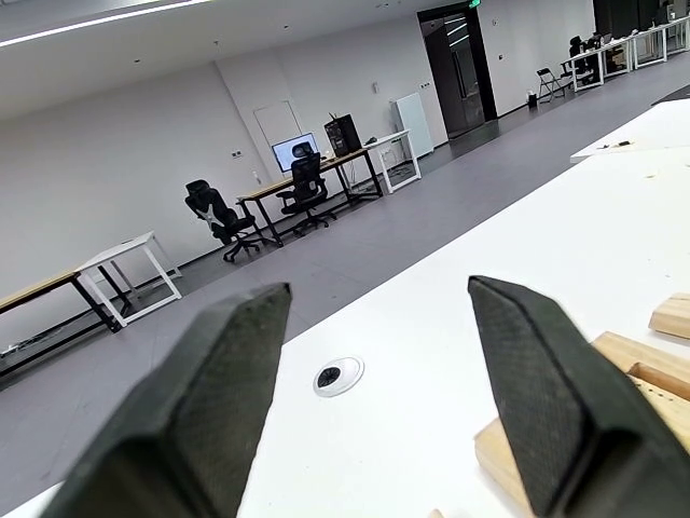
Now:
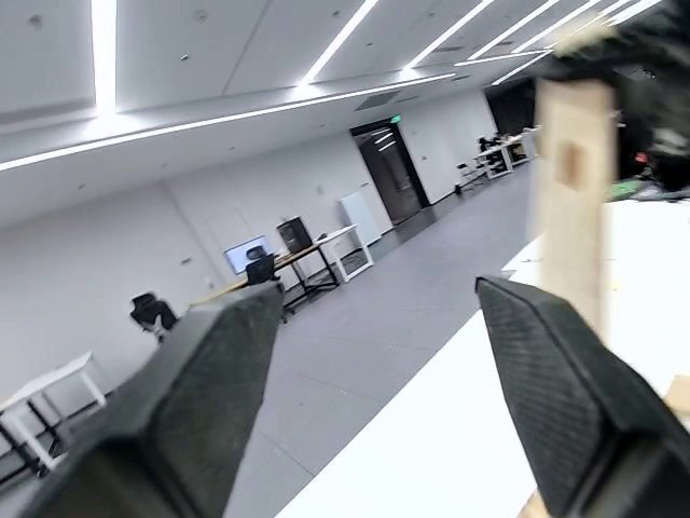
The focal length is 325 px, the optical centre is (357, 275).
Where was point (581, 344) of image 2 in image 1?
on the gripper
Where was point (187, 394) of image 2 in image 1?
on the gripper
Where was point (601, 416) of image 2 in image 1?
on the gripper
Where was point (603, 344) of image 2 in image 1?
on the gripper
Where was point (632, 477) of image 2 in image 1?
on the gripper
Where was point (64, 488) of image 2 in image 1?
on the gripper
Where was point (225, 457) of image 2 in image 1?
on the gripper
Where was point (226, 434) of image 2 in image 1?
on the gripper
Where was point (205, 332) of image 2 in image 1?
on the gripper
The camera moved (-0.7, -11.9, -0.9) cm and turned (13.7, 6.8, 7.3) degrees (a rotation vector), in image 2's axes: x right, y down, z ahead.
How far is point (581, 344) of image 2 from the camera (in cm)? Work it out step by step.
In image 1: it moves with the camera, so can't triangulate
Depth by eye: about 6.0 cm
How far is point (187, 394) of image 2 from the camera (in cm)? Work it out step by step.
In image 1: it moves with the camera, so can't triangulate
Depth by eye: about 5.6 cm
